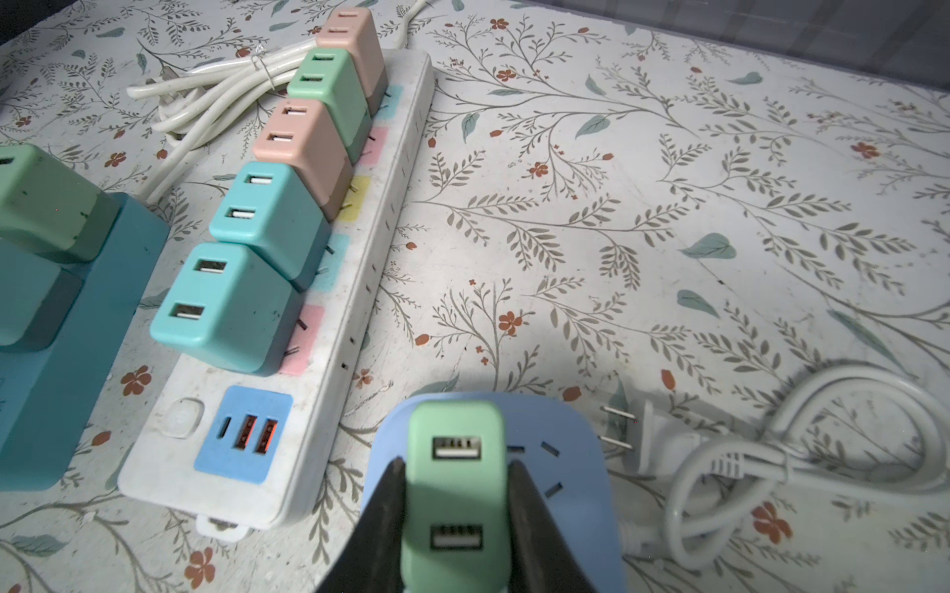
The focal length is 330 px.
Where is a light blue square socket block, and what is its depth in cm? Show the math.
Position in the image: (268, 217)
Opposite edges: (258, 254), (302, 182)
Size in the image = sqrt((302 - 258)^2 + (254 - 182)^2) = 84 px
Actual size ≈ 3.8 cm
Depth = focal length * actual size / size in the image = 330 * 3.8 / 84 = 14.9 cm
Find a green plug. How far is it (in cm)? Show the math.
Position in the image: (456, 540)
Opposite edges: (405, 496), (506, 496)
Size in the image = 506 - 405 = 101 px
Actual size ≈ 2.4 cm
Depth = focal length * actual size / size in the image = 330 * 2.4 / 101 = 7.8 cm
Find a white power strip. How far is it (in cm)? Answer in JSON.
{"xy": [160, 478], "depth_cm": 14.0}
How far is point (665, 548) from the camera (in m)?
0.142
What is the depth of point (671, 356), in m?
0.178
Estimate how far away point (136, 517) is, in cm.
16.1
